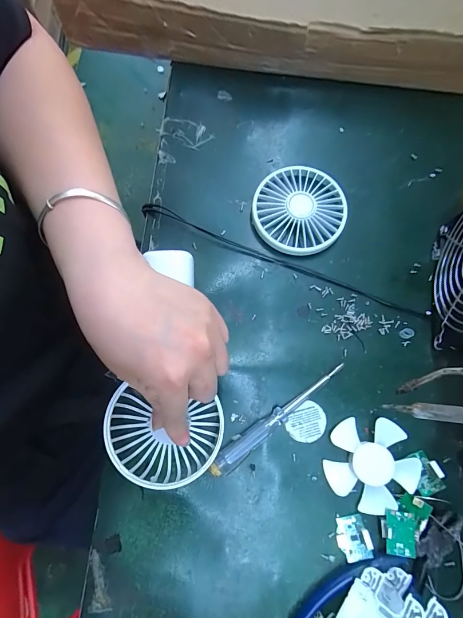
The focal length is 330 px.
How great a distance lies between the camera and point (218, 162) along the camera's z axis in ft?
1.125

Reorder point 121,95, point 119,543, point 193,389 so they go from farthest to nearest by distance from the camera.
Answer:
point 121,95
point 119,543
point 193,389

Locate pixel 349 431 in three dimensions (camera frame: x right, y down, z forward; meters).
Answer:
(0.098, 0.103, 0.269)

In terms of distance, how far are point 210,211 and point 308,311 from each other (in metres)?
0.134

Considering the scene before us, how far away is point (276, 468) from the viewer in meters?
0.264

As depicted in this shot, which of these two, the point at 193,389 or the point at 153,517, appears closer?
the point at 193,389

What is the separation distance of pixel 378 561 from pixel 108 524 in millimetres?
212

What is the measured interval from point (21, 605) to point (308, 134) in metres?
0.769

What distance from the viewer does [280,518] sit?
254mm

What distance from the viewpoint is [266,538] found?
25.0 cm

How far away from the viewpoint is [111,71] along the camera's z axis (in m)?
1.216

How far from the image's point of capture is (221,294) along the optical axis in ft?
0.998

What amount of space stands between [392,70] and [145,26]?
24.6cm

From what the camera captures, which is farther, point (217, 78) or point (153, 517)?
point (217, 78)

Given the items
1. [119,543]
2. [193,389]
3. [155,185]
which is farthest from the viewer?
[155,185]

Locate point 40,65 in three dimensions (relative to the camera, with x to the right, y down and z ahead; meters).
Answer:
(-0.147, -0.186, 0.265)

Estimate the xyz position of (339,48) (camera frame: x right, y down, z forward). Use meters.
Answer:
(0.101, -0.244, 0.332)

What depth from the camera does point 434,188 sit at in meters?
0.343

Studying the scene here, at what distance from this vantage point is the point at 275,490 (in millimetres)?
259

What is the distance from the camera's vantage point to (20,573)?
0.492 meters

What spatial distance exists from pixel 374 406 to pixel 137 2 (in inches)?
16.66

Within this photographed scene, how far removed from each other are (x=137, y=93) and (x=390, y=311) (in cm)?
127.0
